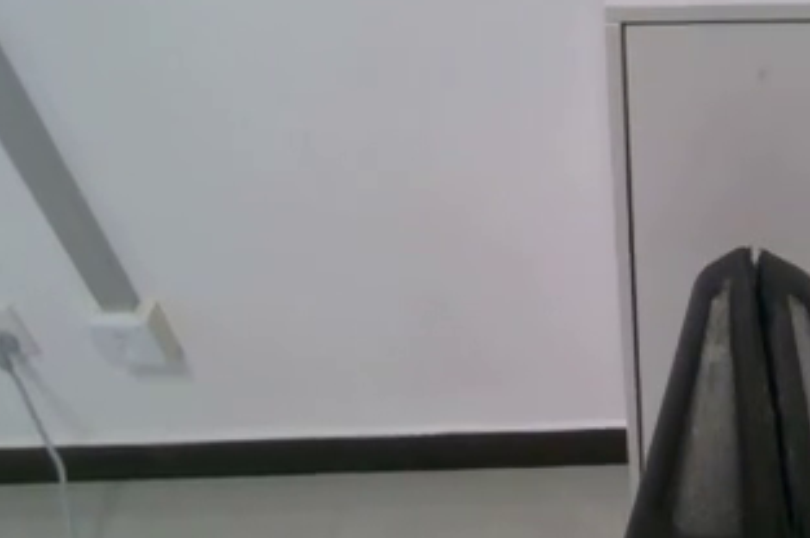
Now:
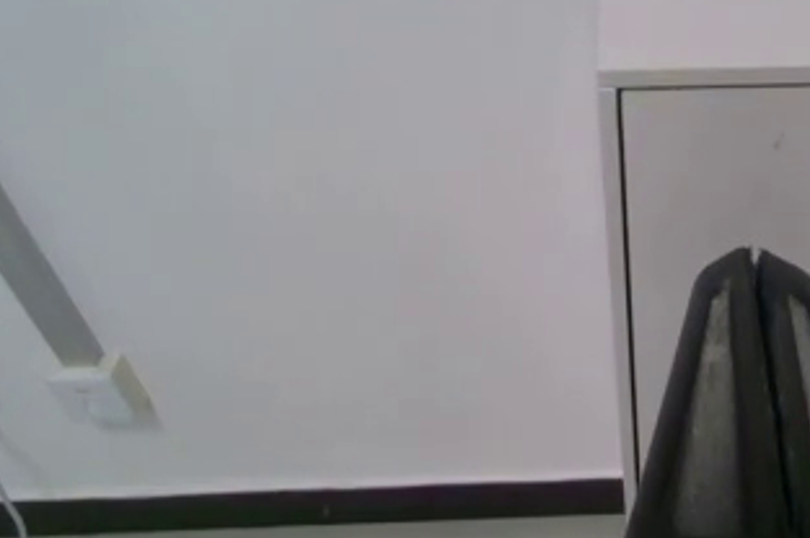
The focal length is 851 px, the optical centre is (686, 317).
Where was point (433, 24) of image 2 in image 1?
out of view
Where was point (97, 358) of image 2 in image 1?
[133, 305]
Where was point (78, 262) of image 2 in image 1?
[122, 212]
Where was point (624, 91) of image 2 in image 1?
[628, 26]
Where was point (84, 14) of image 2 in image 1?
out of view
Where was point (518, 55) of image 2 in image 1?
[531, 16]
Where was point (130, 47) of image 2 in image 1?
[176, 8]
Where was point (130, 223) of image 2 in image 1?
[171, 175]
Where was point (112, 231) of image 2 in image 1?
[154, 182]
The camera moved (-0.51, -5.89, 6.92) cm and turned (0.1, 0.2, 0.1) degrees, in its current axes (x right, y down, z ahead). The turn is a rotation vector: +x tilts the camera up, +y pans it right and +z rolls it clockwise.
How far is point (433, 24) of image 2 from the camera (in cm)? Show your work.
In image 1: out of view, so can't triangulate
Depth by eye: about 74.9 cm
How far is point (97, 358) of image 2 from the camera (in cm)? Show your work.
In image 1: (133, 305)
Lens distortion: small
Without the rotation = (133, 305) rotated by (-0.1, -0.2, -0.1) degrees = (129, 307)
Disparity in y = 307 - 358 = -51 px
Pixels from centre = 307 - 317 = -10 px
Depth = (focal length * move down - pixels from centre * move ahead) / disparity = (851 * (-5.89) - (-10) * 6.92) / (-51) = (-5012.39 - (-69.2)) / (-51) = -4943.19 / (-51) = 96.9 cm
